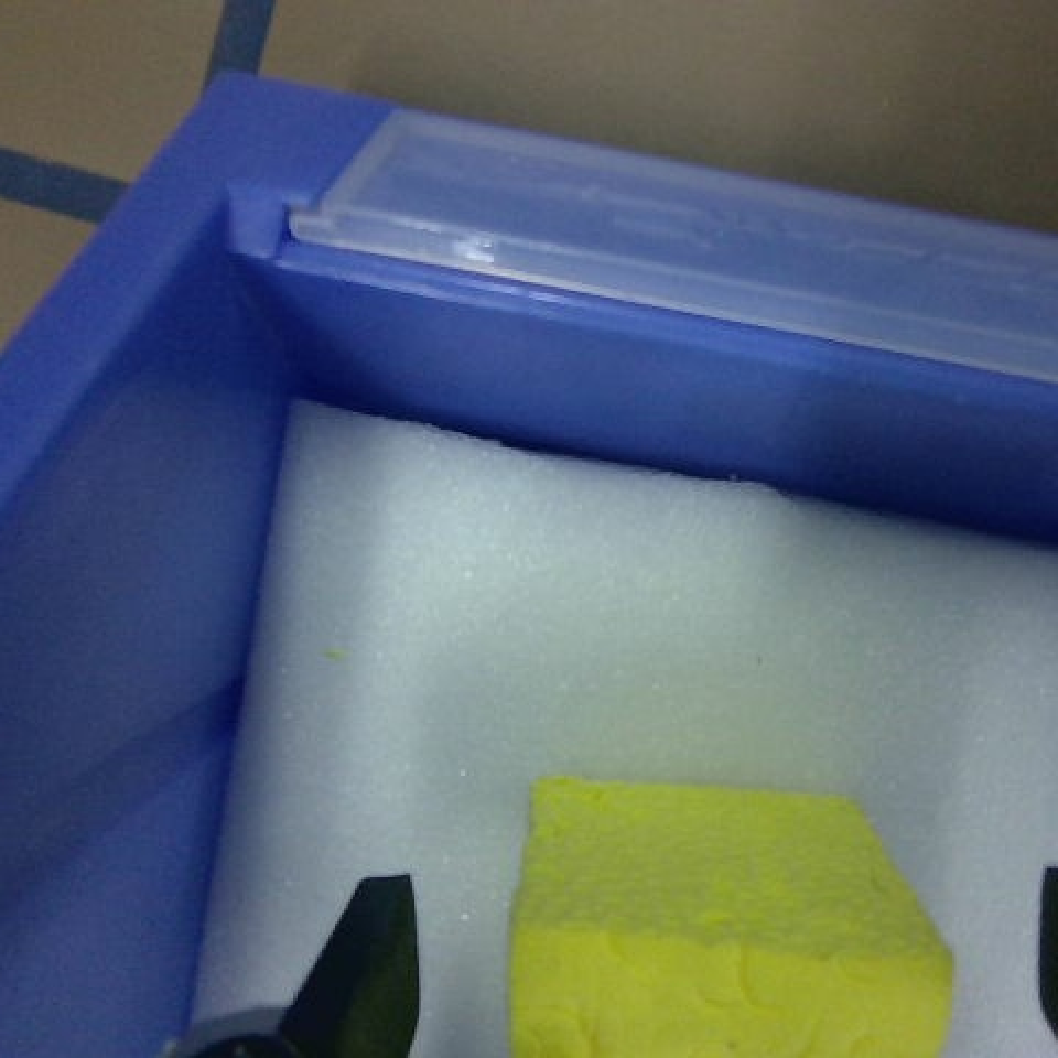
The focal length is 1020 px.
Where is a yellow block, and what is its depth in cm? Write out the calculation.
Pixel: (695, 920)
Edges: (514, 918), (926, 918)
Apparent span = 926 - 514 = 412 px
Physical span ≈ 5.7 cm
Distance from the camera = focal length · physical span / apparent span = 1020 · 5.7 / 412 = 14.1 cm
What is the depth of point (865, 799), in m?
0.189
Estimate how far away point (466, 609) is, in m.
0.183
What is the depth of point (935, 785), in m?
0.190
